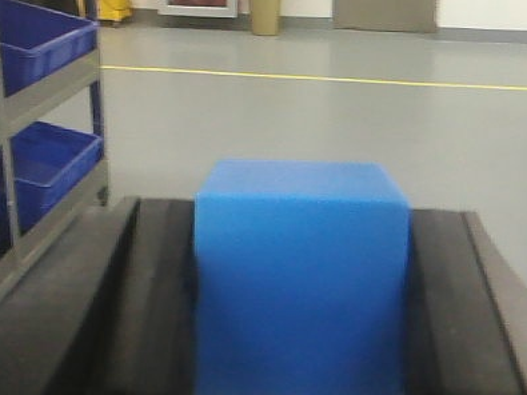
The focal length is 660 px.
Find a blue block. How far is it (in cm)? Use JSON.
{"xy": [303, 239], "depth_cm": 9.8}
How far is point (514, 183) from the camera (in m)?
2.57
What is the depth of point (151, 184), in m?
2.52
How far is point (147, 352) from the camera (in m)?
0.08
